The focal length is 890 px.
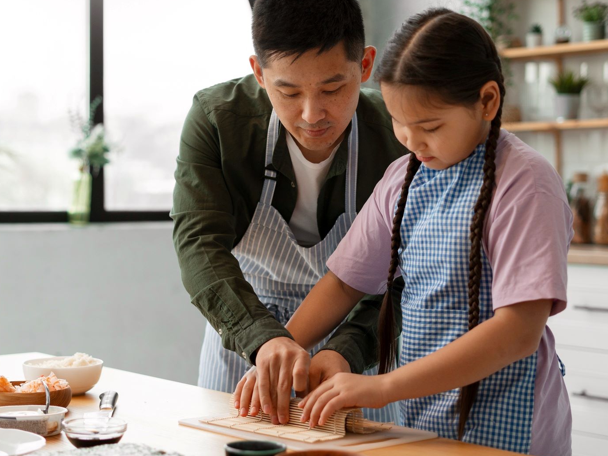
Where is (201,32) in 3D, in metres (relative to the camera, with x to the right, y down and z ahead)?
(-0.47, -0.90, 4.12)

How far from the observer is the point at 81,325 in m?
3.51

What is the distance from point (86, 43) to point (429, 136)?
107 inches

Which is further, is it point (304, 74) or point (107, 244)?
point (107, 244)

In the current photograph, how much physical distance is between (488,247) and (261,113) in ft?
2.28

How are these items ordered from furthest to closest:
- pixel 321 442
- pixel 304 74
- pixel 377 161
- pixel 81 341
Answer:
pixel 81 341 → pixel 377 161 → pixel 304 74 → pixel 321 442

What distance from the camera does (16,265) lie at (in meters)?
3.29

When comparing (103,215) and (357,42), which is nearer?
(357,42)

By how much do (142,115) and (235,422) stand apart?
282 cm

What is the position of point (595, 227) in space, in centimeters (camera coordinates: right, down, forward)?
(121, 0, 372)

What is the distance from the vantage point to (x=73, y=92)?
3.71m

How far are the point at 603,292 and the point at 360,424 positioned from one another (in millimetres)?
2209

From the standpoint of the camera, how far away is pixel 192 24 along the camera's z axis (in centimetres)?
408

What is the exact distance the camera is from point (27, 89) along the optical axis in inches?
141

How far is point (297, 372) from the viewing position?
4.39 ft

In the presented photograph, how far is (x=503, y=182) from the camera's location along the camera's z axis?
1312mm

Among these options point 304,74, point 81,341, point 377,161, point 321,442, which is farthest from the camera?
point 81,341

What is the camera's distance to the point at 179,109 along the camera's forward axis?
4066mm

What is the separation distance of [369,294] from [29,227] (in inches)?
85.1

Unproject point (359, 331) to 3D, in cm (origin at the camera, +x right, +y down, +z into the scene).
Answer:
(10, 19, 161)

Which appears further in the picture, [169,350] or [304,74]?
[169,350]

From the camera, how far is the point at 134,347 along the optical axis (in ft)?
12.1

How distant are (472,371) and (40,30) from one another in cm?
288
